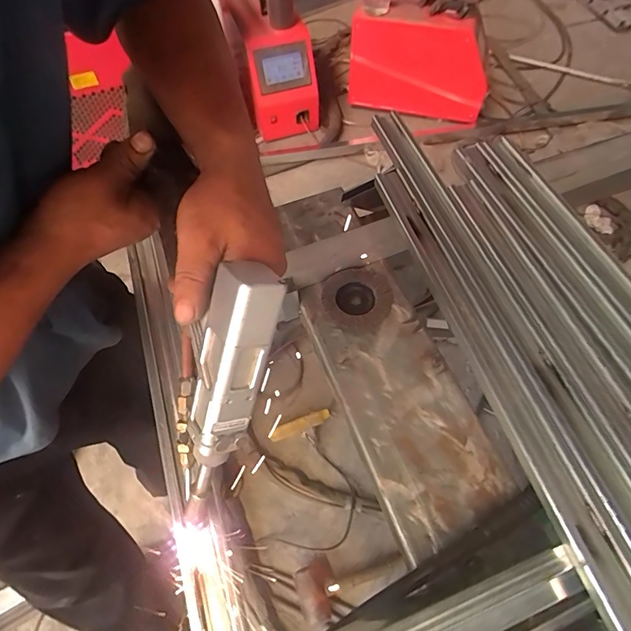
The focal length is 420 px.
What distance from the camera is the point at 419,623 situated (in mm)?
336

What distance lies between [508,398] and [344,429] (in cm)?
82.9

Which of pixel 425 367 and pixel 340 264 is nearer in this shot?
pixel 425 367

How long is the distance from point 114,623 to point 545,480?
0.905 metres

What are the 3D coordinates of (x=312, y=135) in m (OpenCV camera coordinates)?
(-0.016, -0.829, 1.934)

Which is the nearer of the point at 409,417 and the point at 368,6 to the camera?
the point at 409,417

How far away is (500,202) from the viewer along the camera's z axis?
1.741 feet

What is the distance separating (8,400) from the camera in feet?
1.287

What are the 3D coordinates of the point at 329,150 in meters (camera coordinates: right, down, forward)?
(0.065, -0.741, 1.889)

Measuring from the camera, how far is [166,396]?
422mm

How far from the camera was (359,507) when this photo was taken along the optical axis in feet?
3.566

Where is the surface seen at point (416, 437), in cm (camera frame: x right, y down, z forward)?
(12.2, 14.8, 50.8)

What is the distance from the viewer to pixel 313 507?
112.8 cm

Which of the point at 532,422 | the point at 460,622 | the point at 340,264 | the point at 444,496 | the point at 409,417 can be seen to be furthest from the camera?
the point at 340,264

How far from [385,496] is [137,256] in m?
0.407

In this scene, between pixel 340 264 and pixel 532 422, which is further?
pixel 340 264

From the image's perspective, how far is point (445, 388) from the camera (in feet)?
1.758

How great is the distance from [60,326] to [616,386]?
55.1 cm

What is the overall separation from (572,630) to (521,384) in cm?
23.6

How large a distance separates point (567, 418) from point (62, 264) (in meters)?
0.455

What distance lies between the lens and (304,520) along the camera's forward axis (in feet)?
3.665

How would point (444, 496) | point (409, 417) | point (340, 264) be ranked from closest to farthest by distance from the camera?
point (444, 496)
point (409, 417)
point (340, 264)

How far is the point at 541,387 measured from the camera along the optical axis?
412 mm
